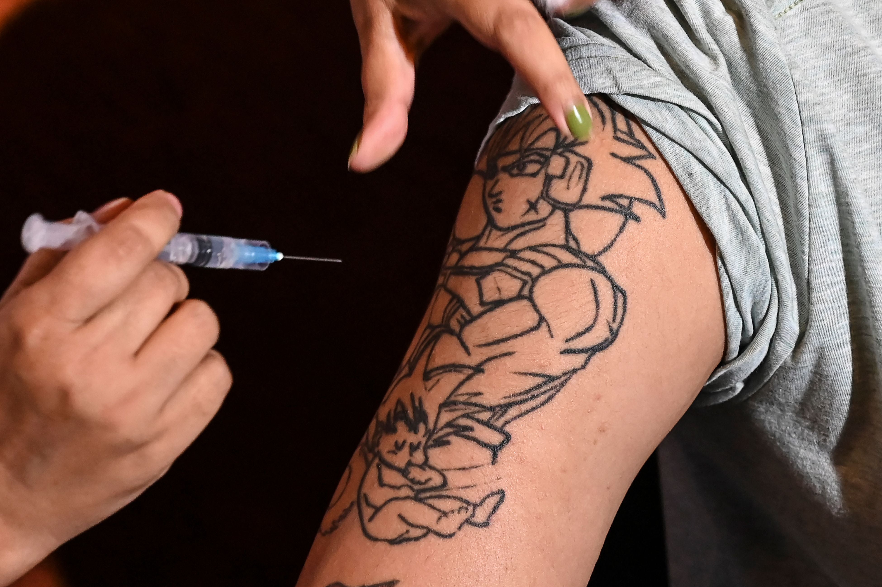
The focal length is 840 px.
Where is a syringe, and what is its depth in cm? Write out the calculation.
Location: (172, 250)
Edges: (21, 229), (339, 260)
Apparent span = √((339 - 21)² + (260 - 229)²) = 320 px
True span ≈ 10.5 cm
Depth = focal length × true span / apparent span = 840 × 10.5 / 320 = 27.6 cm
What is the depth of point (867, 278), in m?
0.267
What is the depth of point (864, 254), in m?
0.268
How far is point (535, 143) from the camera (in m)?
0.276
